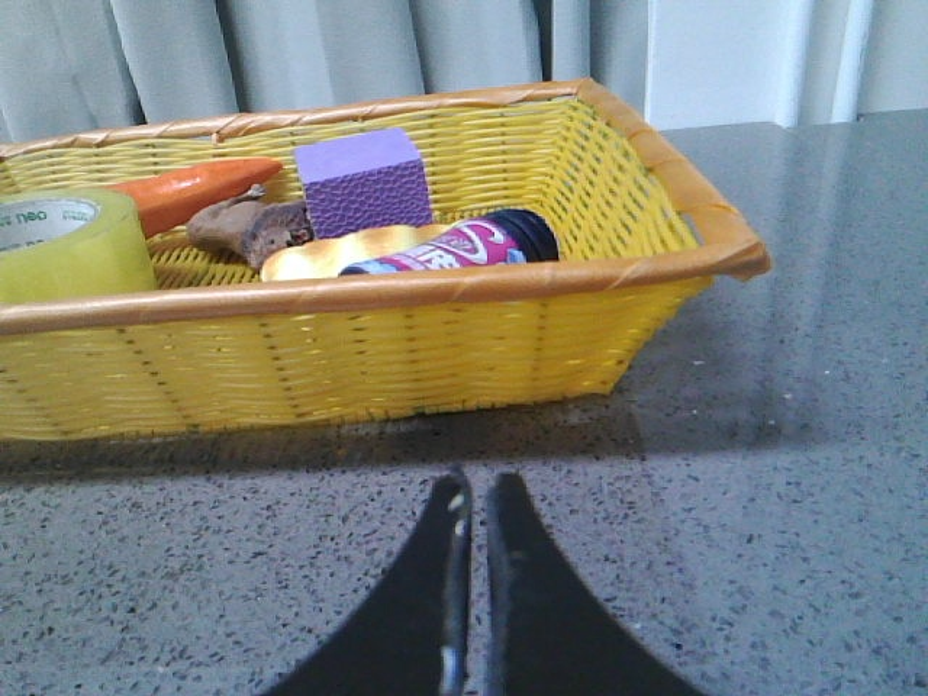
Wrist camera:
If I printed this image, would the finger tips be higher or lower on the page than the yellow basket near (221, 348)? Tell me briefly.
The finger tips are lower in the image.
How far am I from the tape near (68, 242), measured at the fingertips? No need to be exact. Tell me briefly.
Estimated at 0.26 metres.
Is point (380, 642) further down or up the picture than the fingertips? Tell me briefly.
Point (380, 642) is further down in the picture.
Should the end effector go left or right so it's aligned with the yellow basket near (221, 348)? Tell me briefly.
Going by the photo, left.
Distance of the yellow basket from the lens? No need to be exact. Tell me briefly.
Looks like 0.21 metres.
